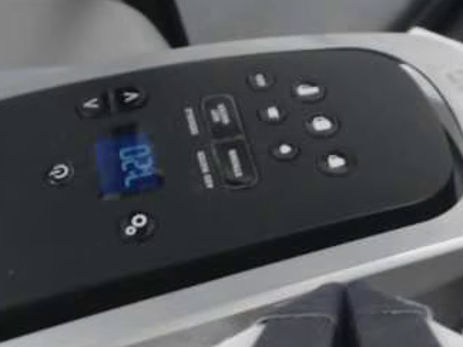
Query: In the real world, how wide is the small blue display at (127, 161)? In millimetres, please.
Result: Somewhere near 17mm.
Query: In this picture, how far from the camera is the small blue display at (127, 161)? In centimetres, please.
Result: Depth: 26.4cm.
